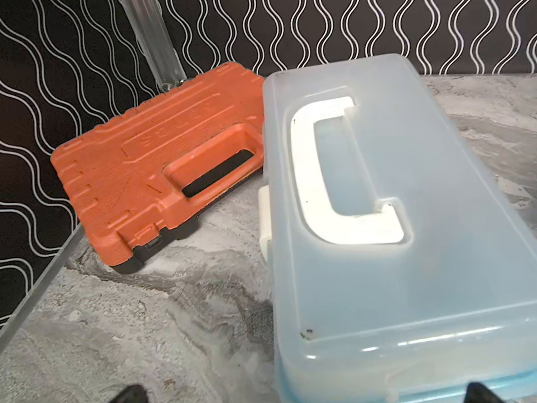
**How far forward, along the gripper's axis, is the white handle at (371,228) from the tips of the jaws? Give it in cm.**
9.9 centimeters

**Which way is the white handle at (371,228) from the fingertips, left or right, and how far? Give it in cm.**
right 3.7 centimeters

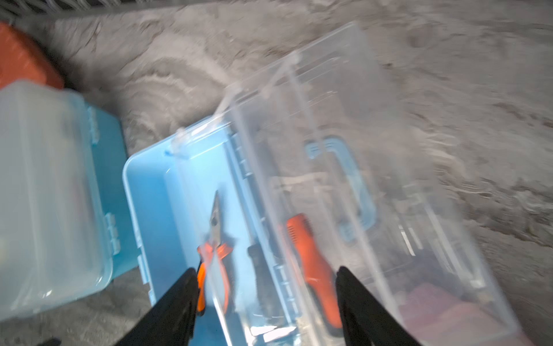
**How far forward, along the gripper's axis, is the lid at (56,263) from the tips of the jaws? Give it in cm.**
9.7 centimeters

**Which way is the lid at (56,263) from the fingertips, left or right, and how far? Give it in cm.**
left 25.7 centimeters

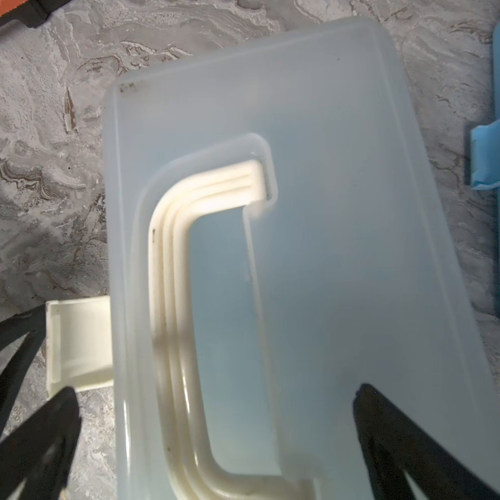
**How far forward, along the gripper's axis, is the lid at (234,157) from the tips of the jaws? Give it in cm.**
6.5 centimeters

**Which way is the white handle at (226,188) from the fingertips, left or right, and how far? Give it in cm.**
right 0.2 centimeters

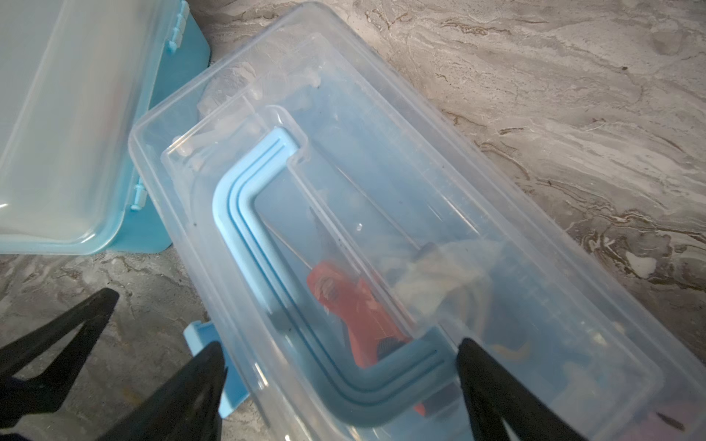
**How far forward, along the gripper's axis, is the lid at (79,49) from the tips of the jaws? Give it in cm.**
14.6 centimeters

**Which way is the lid at (79,49) from the fingertips, left or right, and how far? Give it in cm.**
left 19.3 centimeters

